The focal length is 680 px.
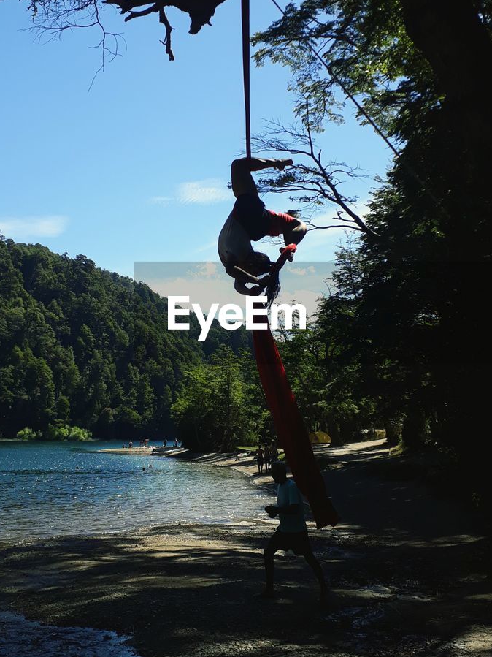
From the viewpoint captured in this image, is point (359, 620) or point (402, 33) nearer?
point (359, 620)

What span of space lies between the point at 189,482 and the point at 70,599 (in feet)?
112

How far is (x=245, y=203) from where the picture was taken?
478 centimetres

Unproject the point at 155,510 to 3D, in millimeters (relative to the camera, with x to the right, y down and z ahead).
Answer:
(-3776, 7540, 28269)

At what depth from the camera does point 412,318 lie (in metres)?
9.56

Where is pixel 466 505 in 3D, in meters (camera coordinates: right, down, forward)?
(6.23, 4.98, 19.32)

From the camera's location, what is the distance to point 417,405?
8321mm

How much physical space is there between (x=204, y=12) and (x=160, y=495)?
101 ft

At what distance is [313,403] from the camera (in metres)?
56.8

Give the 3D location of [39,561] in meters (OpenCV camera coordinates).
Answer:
(-4.50, 5.06, 14.81)

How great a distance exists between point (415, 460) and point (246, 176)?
28061 mm

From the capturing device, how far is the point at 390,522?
20.5 metres

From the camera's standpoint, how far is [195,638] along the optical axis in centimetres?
818

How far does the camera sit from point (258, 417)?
7778 cm

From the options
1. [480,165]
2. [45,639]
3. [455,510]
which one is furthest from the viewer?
[455,510]

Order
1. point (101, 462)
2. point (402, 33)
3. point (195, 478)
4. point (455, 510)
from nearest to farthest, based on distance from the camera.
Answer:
point (402, 33) → point (455, 510) → point (195, 478) → point (101, 462)

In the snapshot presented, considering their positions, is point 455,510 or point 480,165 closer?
point 480,165

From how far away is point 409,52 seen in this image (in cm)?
1468

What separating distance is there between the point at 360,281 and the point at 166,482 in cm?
2786

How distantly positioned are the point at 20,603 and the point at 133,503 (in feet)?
72.3

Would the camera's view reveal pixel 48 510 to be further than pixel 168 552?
Yes

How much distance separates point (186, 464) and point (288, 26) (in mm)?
59462

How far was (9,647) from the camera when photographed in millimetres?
8272
